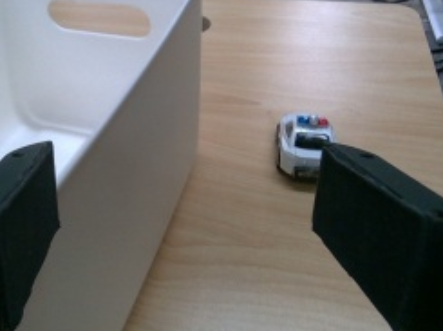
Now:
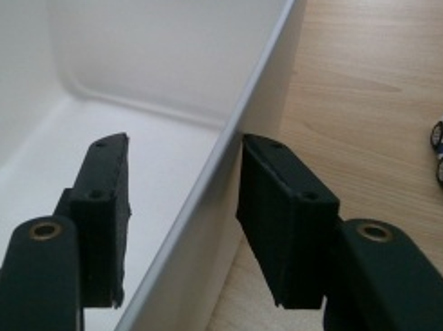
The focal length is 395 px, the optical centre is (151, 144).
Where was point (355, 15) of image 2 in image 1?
[233, 51]
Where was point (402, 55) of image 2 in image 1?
[263, 79]
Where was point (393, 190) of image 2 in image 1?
[243, 175]
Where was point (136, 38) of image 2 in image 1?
[47, 68]
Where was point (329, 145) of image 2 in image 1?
[201, 146]
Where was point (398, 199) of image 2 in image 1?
[246, 181]
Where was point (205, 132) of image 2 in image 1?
hidden
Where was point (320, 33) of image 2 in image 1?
[205, 65]
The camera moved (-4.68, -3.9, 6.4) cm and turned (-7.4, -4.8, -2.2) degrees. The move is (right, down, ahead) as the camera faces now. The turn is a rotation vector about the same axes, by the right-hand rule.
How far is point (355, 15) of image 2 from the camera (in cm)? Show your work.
Same point in image 1: (233, 51)
Lens distortion: small
Without the rotation = (233, 51) rotated by (7.4, 4.8, 2.2) degrees = (277, -3)
Shift in x = 277 - 355 = -78 px
Pixels from centre = 277 - 151 = 126 px
Depth = (focal length * move right - pixels from centre * move ahead) / shift = (395 * (-4.68) - 126 * 6.4) / (-78) = (-1848.6 - 806.4) / (-78) = -2655 / (-78) = 34.0 cm
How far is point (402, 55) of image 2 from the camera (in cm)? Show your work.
Same point in image 1: (263, 79)
Lens distortion: small
Without the rotation = (263, 79) rotated by (7.4, 4.8, 2.2) degrees = (307, 28)
Shift in x = 307 - 402 = -95 px
Pixels from centre = 307 - 151 = 156 px
Depth = (focal length * move right - pixels from centre * move ahead) / shift = (395 * (-4.68) - 156 * 6.4) / (-95) = (-1848.6 - 998.4) / (-95) = -2847 / (-95) = 30.0 cm
